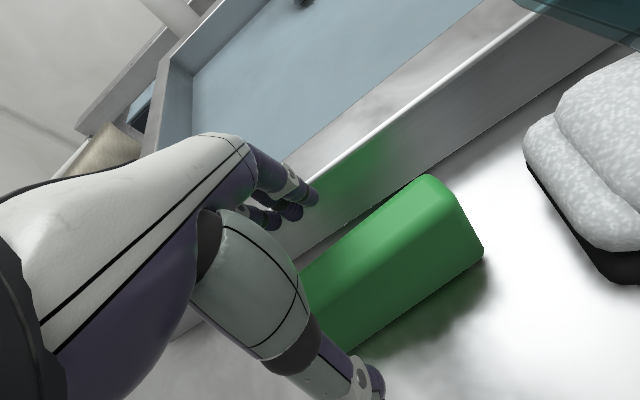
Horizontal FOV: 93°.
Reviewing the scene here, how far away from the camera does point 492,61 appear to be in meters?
0.209

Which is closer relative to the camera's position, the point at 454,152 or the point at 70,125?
the point at 454,152

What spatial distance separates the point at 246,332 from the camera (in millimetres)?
85

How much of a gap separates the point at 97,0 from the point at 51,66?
19.56 inches

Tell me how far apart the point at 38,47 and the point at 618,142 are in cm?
245.9

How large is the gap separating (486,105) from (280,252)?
0.725ft

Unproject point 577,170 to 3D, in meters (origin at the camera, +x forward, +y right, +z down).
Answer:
(0.151, 0.128, -0.015)

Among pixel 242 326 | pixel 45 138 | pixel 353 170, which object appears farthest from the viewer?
pixel 45 138

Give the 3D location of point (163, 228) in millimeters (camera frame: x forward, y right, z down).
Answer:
(65, -34, 6)

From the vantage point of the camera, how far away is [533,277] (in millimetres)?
194

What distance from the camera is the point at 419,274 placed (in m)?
0.190

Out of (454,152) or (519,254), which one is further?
(454,152)

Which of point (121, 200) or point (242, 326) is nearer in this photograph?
point (121, 200)

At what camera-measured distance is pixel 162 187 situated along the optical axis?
0.072 meters

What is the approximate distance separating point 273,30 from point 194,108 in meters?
0.243

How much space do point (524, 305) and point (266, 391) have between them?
215mm

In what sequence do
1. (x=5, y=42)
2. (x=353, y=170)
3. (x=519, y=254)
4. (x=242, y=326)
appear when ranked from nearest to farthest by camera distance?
(x=242, y=326) → (x=519, y=254) → (x=353, y=170) → (x=5, y=42)

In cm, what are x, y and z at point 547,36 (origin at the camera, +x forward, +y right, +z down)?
(20.7, 15.5, -11.1)

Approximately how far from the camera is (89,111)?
43.16 inches

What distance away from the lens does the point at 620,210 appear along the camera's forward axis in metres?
0.135

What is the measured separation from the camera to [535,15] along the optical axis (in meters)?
0.195

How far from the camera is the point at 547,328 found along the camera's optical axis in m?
0.179

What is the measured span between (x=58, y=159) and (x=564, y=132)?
258.3 centimetres
